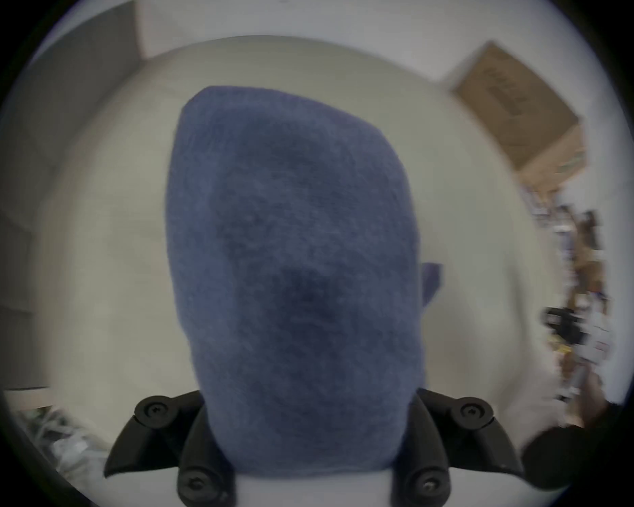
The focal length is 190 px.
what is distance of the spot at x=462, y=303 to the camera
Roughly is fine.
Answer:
197 millimetres.
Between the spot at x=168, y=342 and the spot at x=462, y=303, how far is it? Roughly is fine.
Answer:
338 millimetres.
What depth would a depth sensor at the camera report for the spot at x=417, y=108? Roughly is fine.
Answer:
328 millimetres.
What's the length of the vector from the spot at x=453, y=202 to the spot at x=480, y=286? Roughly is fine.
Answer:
133 millimetres.
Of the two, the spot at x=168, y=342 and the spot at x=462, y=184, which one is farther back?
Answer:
The spot at x=462, y=184.
